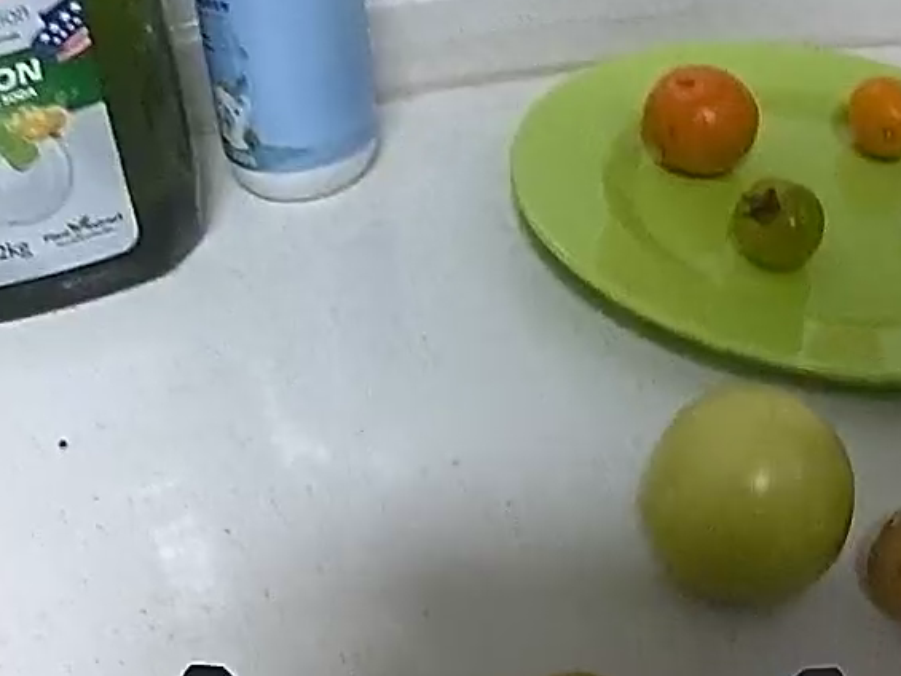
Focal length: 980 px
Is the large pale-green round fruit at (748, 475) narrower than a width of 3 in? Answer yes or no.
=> yes
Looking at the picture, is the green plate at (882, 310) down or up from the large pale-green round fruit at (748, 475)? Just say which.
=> up
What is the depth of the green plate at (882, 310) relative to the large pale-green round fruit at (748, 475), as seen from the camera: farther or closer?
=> farther
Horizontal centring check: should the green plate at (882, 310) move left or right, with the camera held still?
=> left
